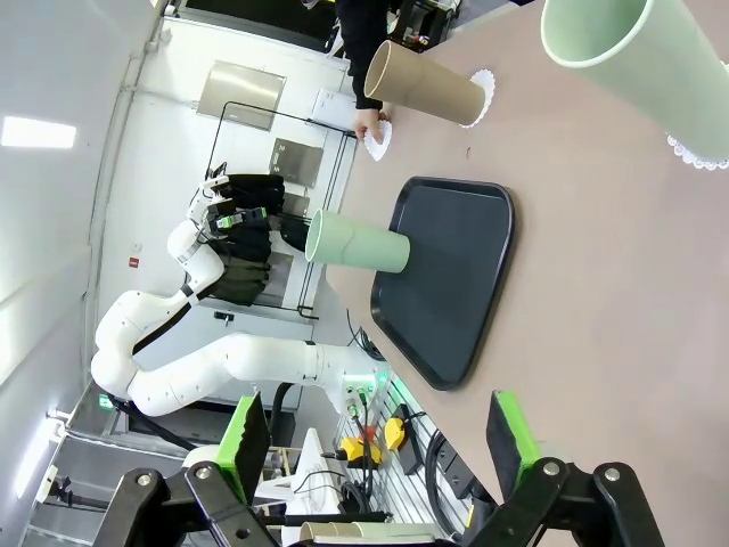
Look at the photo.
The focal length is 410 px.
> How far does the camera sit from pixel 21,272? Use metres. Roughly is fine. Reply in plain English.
Its depth is about 2.2 metres.
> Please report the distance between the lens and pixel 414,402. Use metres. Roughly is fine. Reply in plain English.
Looks like 0.9 metres.
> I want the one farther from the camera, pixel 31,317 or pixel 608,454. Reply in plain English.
I'd go with pixel 31,317.
